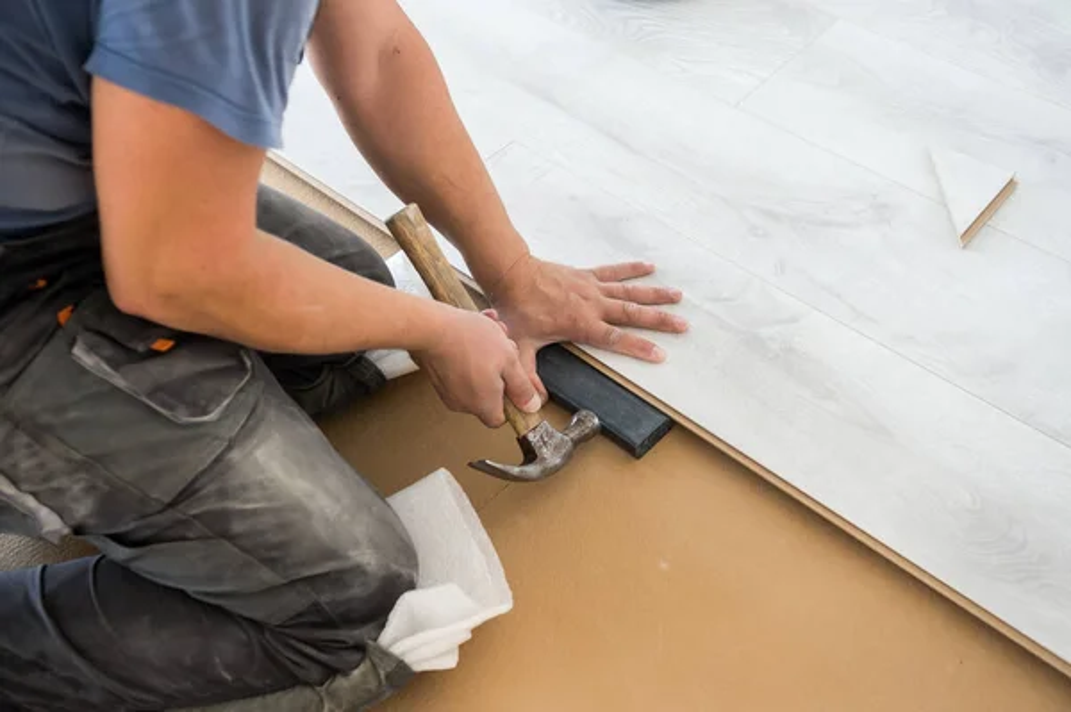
Width across the hammer at (523, 423), please.
approx. 15 centimetres

Find the distance between the hammer at (523, 423) and the camera.
approx. 136 centimetres

Estimate depth: the white cloth rag at (443, 575).
approx. 131 centimetres

